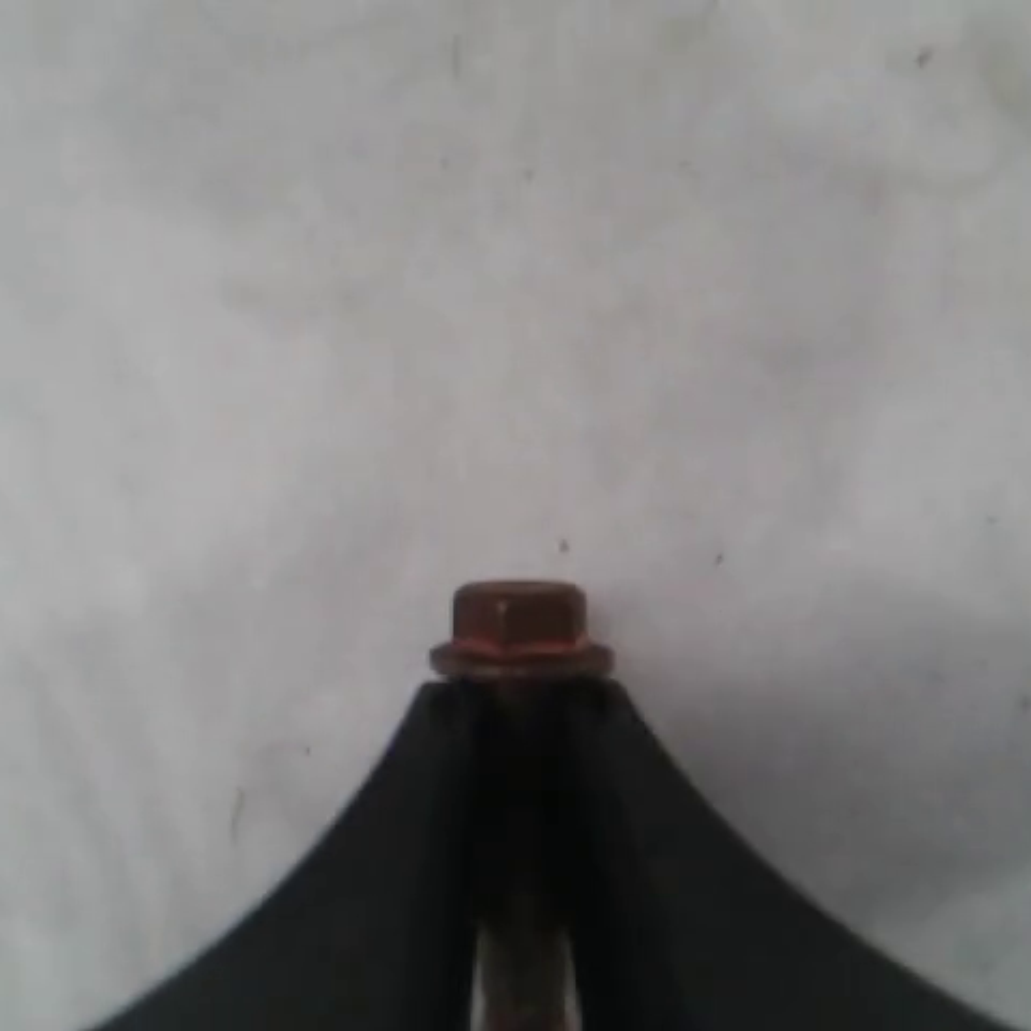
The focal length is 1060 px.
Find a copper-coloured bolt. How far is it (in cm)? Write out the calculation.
Pixel: (518, 628)
Edges: (521, 581), (521, 677)
Size in pixels = 677 - 581 = 96 px
Physical size ≈ 1.1 cm
Distance = focal length * physical size / size in pixels = 1060 * 1.1 / 96 = 12.1 cm
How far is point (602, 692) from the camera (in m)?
0.112
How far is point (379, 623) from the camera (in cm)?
16.5
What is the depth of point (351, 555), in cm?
16.7
